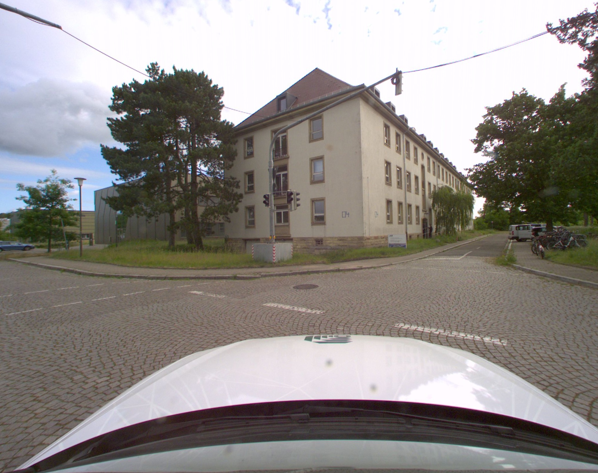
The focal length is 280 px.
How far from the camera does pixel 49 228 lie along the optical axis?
27.2 metres

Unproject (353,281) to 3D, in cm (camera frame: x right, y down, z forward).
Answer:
(170, 135, 854)

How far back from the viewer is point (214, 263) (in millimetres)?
13736

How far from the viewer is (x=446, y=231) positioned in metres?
35.1

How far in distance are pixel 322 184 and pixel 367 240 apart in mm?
5893

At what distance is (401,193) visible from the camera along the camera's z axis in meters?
27.5

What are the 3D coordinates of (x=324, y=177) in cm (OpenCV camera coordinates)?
(221, -484, 2307)

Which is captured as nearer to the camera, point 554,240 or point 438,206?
point 554,240

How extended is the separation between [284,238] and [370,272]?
52.5 ft

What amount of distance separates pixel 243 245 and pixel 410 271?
2201 cm

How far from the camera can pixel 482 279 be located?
26.4 ft

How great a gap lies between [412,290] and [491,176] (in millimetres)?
22626

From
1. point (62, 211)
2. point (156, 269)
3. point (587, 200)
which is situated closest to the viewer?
point (156, 269)

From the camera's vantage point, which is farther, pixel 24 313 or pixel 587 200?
pixel 587 200

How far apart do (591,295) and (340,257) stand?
1400cm

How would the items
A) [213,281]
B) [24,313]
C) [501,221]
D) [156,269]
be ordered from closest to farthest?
[24,313] < [213,281] < [156,269] < [501,221]

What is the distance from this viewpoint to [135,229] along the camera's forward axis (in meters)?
45.9

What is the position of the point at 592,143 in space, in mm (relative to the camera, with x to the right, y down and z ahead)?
(8836, -2758, 7670)

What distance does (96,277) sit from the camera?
12.8 metres

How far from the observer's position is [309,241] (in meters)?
24.3

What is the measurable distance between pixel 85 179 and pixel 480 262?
25053 millimetres

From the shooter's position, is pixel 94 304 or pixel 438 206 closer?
pixel 94 304

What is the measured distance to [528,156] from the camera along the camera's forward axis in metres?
19.4
